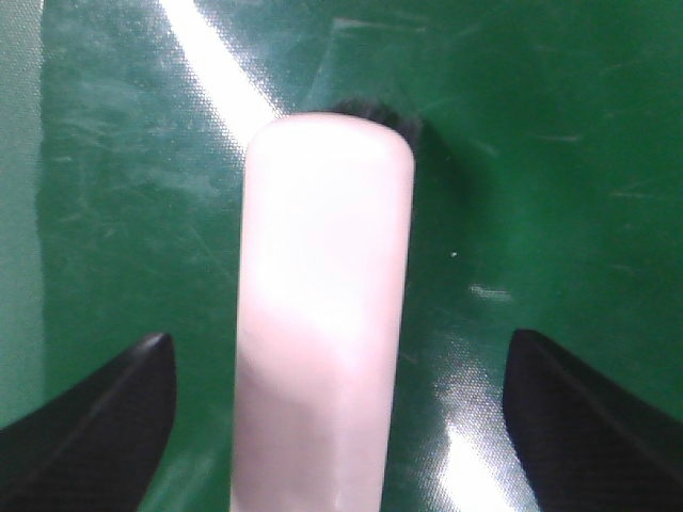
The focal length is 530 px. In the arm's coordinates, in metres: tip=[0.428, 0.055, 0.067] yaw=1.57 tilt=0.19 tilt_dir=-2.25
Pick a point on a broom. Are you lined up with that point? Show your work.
Broom: pixel (326, 319)
Where the gripper would land: (340, 370)
Error right in the picture ≈ -0.004 m
Error up in the picture ≈ 0.012 m
Picture right, in the arm's axes = (cos(yaw), sin(yaw)) = (cos(1.57), sin(1.57)) = (0.001, 1.000)
Picture up, in the arm's axes = (-sin(yaw), cos(yaw)) = (-1.000, 0.001)
Move = error right * picture right + error up * picture up = -0.004 * (0.001, 1.000) + 0.012 * (-1.000, 0.001) = (-0.012, -0.004) m
New position = tip + move = (0.428, 0.055) + (-0.012, -0.004) = (0.416, 0.051) m
Distance to move = sqrt((-0.012)^2 + (-0.004)^2) = 0.013 m
Lined up (within 0.02 m)? 0.013 < 0.02, so yes
